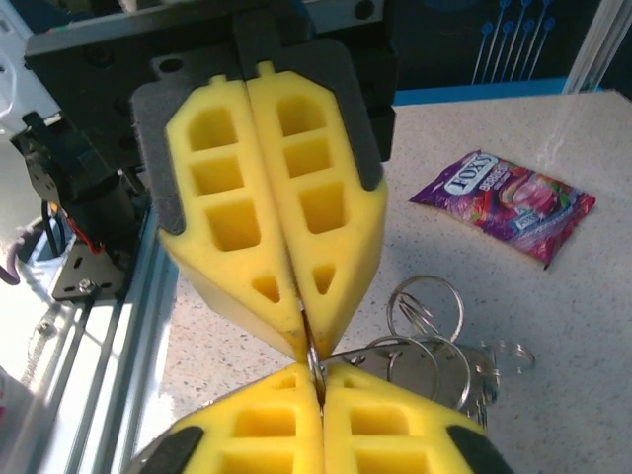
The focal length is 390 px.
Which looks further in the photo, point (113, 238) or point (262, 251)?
point (113, 238)

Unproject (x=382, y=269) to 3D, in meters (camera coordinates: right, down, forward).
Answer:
(0.067, 0.029, 0.398)

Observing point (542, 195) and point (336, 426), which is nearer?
point (336, 426)

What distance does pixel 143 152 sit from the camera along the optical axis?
8.7 cm

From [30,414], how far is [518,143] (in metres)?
0.641

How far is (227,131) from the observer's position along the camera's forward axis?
0.093 metres

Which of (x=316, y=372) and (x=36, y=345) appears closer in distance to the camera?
(x=316, y=372)

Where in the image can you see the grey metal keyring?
[464, 375]

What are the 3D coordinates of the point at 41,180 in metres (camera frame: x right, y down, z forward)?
(-0.248, -0.055, 0.345)

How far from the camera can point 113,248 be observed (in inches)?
16.20

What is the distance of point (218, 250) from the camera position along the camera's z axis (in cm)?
8.1

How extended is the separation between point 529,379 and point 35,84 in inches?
18.37

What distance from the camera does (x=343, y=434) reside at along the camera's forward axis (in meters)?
0.061

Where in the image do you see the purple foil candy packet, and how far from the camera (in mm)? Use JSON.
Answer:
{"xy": [504, 193], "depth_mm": 432}

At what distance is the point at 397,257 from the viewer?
1.341ft

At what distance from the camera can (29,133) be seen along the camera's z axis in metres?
0.318

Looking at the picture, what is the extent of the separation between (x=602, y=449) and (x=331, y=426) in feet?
1.046

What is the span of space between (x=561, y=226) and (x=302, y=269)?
413 mm

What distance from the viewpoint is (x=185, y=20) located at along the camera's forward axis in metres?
0.097
